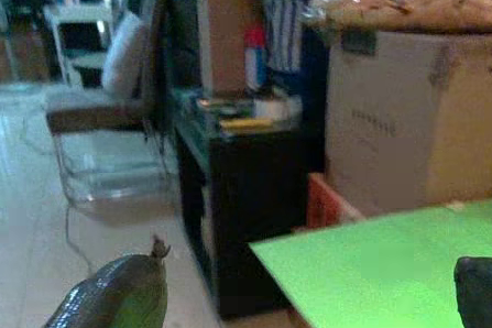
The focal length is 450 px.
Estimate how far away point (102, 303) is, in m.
0.073
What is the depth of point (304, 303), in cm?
47.6
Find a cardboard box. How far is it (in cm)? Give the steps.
Position in the image: (438, 118)
Edge pixels: (465, 200), (467, 36)
Apparent size = √((467 − 465)² + (200 − 36)²) = 164 px
Actual size ≈ 25.1 cm
Depth = focal length × actual size / apparent size = 450 × 25.1 / 164 = 68.9 cm
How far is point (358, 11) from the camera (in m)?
0.756
